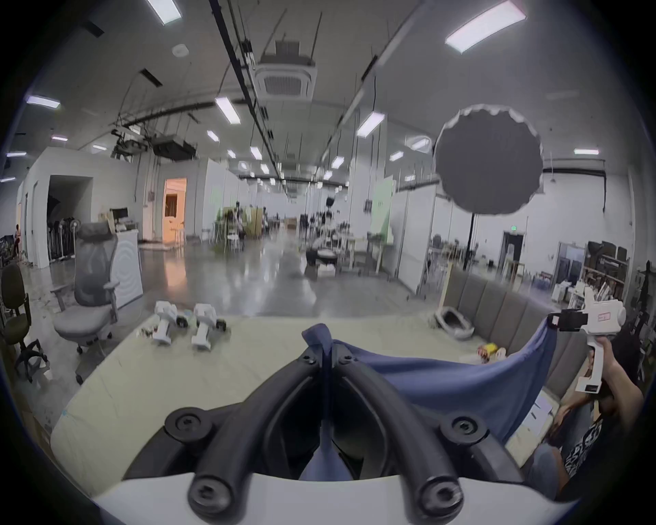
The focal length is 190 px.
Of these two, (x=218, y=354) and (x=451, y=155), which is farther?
(x=451, y=155)

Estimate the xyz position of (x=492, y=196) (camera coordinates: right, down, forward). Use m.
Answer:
(1.165, -0.473, 0.996)

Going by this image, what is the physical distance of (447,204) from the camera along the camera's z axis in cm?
874.0

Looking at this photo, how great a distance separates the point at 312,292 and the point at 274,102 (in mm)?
6618

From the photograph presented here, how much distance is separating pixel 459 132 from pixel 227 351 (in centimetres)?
171.9

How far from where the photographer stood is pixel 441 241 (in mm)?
9100

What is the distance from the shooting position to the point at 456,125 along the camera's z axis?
31.45 inches

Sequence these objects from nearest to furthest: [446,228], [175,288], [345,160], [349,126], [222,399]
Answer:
1. [222,399]
2. [175,288]
3. [349,126]
4. [345,160]
5. [446,228]

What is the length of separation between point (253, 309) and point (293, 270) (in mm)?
1793

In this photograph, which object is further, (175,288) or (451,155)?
(175,288)

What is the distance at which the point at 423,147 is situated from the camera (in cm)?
644.9

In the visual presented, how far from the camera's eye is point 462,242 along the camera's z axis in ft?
29.031

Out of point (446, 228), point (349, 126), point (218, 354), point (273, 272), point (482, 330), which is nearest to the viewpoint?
point (218, 354)

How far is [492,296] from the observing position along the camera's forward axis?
871 millimetres

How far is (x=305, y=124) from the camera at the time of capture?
637.2cm

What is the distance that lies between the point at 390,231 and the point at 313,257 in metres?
1.771

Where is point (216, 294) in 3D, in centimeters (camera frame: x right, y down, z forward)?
(-154.8, 43.7, 239.9)

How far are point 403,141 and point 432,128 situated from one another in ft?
4.255

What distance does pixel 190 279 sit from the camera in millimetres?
2745

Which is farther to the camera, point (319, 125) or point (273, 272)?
point (319, 125)

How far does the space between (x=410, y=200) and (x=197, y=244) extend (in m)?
6.447

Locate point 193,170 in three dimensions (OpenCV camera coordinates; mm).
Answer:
(-4829, -3339, 5383)

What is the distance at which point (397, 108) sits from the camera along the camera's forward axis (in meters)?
4.841
